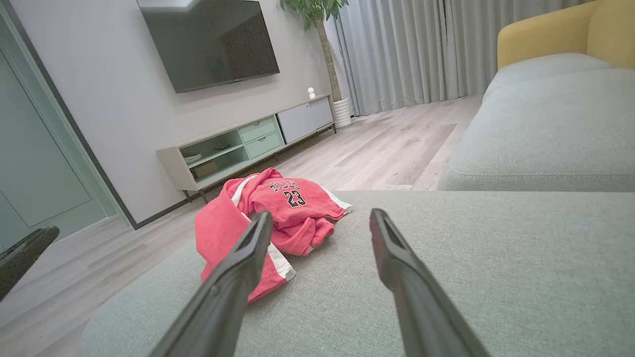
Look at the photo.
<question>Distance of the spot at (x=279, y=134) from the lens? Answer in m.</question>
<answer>It's roughly 2.425 m from the lens.</answer>
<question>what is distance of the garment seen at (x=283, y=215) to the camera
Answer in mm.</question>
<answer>Looks like 329 mm.</answer>
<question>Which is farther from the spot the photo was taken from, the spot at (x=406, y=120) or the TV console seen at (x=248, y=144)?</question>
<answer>The spot at (x=406, y=120) is the farther one.</answer>
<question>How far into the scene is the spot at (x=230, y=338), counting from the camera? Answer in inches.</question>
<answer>Close to 2.6 in.</answer>
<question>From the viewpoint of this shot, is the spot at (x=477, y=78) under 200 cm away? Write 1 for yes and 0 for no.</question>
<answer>0</answer>
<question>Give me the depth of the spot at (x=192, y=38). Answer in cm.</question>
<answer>Maybe 200.3 cm.</answer>
